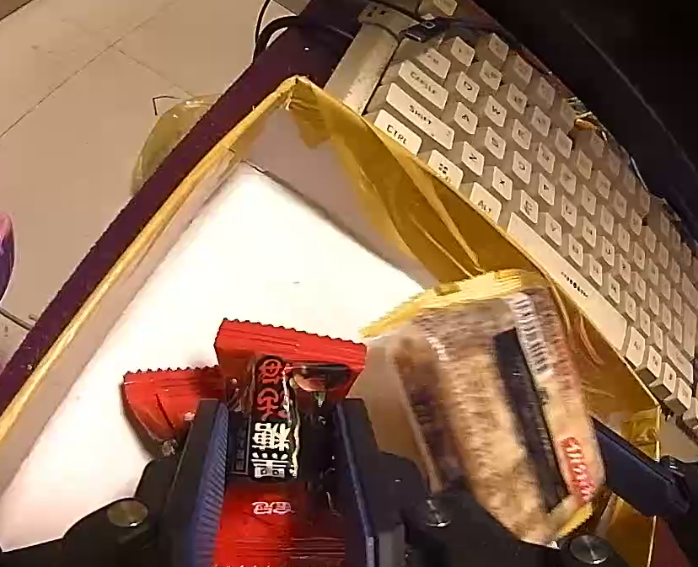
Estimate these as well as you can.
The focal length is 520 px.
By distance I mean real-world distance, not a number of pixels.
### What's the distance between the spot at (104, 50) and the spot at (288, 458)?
1214 millimeters.

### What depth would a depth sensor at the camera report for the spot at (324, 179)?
184 millimeters.

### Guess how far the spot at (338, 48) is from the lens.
239 millimeters.

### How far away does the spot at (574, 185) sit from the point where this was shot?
263 millimeters.

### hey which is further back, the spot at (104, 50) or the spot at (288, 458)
The spot at (104, 50).

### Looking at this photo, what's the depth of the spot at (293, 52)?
233 millimeters.

